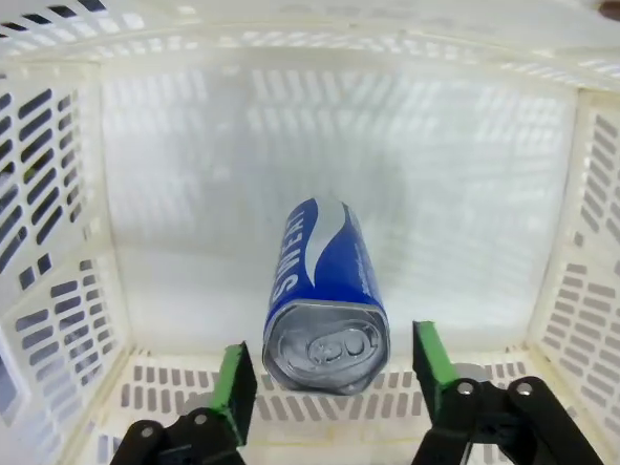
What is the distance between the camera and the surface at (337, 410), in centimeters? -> 25.4
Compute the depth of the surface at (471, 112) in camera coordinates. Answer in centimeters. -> 23.6
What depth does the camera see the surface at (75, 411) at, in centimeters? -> 20.1
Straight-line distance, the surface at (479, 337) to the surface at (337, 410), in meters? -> 0.141
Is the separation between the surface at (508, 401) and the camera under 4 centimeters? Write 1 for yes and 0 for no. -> 0
